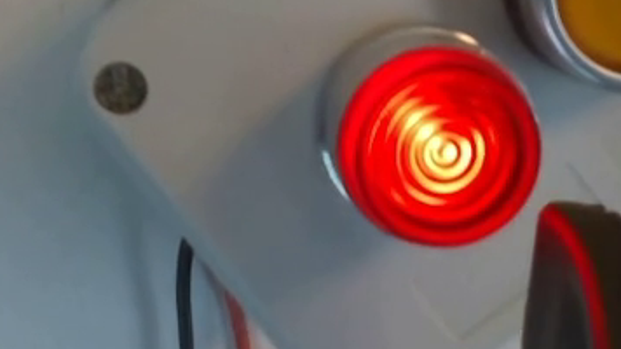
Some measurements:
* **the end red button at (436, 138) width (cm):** 2.5
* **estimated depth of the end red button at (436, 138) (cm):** 12.9
